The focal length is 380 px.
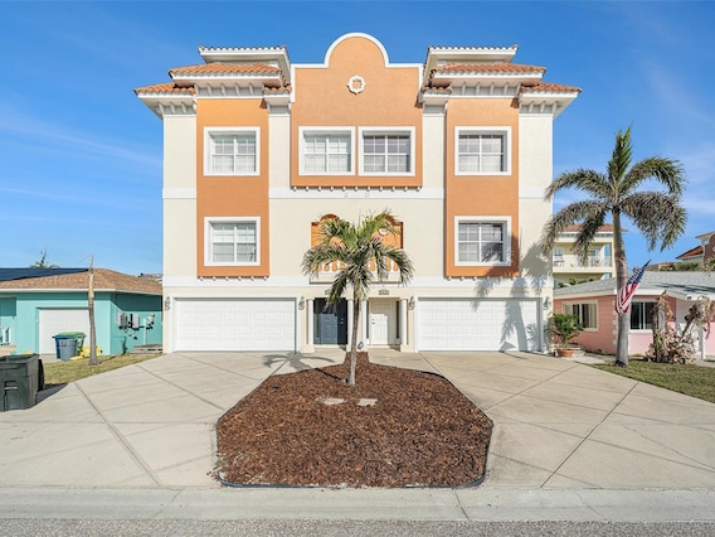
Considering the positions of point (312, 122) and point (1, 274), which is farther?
point (1, 274)

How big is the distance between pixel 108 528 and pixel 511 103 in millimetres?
17208

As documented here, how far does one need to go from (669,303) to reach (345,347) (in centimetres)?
1380

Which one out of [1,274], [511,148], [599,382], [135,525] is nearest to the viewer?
[135,525]

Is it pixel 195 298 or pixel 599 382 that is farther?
pixel 195 298

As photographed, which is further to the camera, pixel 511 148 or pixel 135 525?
pixel 511 148

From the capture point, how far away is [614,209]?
13.1 m

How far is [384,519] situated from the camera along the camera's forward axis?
4048 mm

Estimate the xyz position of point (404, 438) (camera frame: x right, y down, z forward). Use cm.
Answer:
(75, 269, 598)

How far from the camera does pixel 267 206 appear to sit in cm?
1522

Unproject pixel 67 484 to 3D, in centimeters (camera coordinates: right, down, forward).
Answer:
(-373, 277, 484)

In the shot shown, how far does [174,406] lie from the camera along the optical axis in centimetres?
795

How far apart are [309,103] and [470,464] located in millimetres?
14249

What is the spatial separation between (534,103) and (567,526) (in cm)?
1541

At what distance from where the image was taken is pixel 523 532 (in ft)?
12.7

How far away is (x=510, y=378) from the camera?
1046 cm

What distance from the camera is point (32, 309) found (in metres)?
16.6

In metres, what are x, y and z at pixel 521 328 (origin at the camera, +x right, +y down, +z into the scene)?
(6.67, 2.42, 15.28)

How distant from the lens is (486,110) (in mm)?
15325

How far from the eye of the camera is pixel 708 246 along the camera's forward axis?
43.6 meters

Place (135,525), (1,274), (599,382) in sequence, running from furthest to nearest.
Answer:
(1,274), (599,382), (135,525)

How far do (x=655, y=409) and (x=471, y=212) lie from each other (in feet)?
30.0

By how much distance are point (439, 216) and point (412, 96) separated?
5.01 meters
